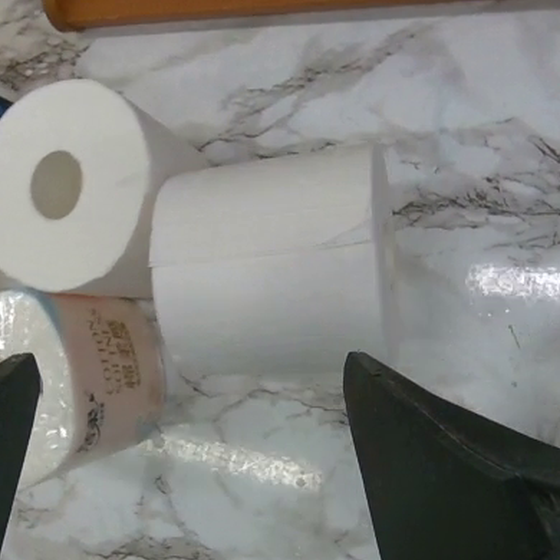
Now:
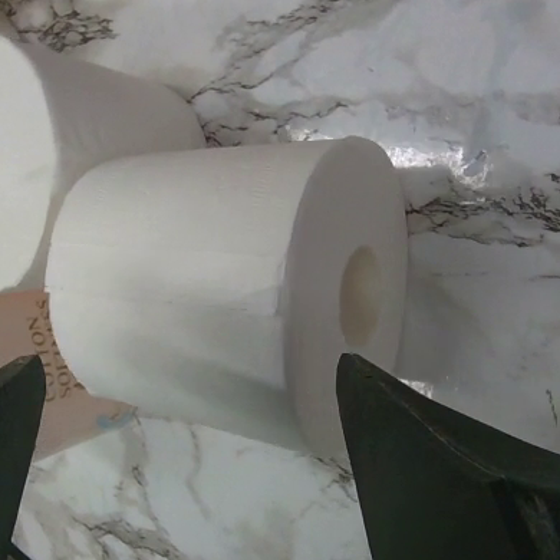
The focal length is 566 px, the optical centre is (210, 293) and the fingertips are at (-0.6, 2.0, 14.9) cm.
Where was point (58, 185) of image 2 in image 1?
[150, 188]
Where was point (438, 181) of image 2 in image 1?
[410, 190]
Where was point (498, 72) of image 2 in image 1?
[441, 116]
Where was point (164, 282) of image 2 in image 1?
[271, 237]
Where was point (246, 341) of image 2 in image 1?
[344, 265]
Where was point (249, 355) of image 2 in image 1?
[349, 276]
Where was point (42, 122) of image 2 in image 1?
[135, 141]
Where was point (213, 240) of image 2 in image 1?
[308, 202]
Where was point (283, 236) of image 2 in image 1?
[365, 191]
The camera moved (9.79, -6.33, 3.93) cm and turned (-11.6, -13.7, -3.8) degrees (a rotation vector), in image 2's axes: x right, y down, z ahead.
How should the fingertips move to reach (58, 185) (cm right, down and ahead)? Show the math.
In image 1: (150, 188)
Lens distortion: small
Corrected for the turn = (150, 188) rotated by (11.6, 13.7, 3.8) degrees = (299, 62)
Shift in x = 299 - 58 = 241 px
Pixels from centre = 299 - 210 = 89 px
Depth = (focal length * move right - pixels from centre * move ahead) / shift = (566 * 9.79 - 89 * 3.93) / 241 = (5541.14 - 349.77) / 241 = 5191.37 / 241 = 21.5 cm
Right of the camera = (x - centre x) * depth / focal length = (58 - 210) * 21.5 / 566 = -5.8 cm
Down from the camera = (y - centre y) * depth / focal length = (185 - 293) * 21.5 / 566 = -4.1 cm
From the fingertips = (right, down, depth) - fingertips = (-5.8, -4.1, 21.5) - (-0.6, 2.0, 14.9) = (-5.2, -6.1, 6.6) cm
If I closed now, would that point be between the fingertips? no
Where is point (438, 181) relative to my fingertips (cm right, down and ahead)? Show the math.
In image 1: (410, 190)
Lens distortion: small
Corrected for the turn = (410, 190) rotated by (11.6, 13.7, 3.8) degrees = (612, 64)
Shift in x = 612 - 438 = 174 px
Pixels from centre = 612 - 210 = 402 px
Depth = (focal length * move right - pixels from centre * move ahead) / shift = (566 * 9.79 - 402 * 3.93) / 174 = (5541.14 - 1579.86) / 174 = 3961.28 / 174 = 22.8 cm
Right of the camera = (x - centre x) * depth / focal length = (438 - 210) * 22.8 / 566 = 9.2 cm
Down from the camera = (y - centre y) * depth / focal length = (181 - 293) * 22.8 / 566 = -4.5 cm
From the fingertips = (right, down, depth) - fingertips = (9.2, -4.5, 22.8) - (-0.6, 2.0, 14.9) = (9.8, -6.5, 7.9) cm
If I closed now, would that point be between the fingertips? no
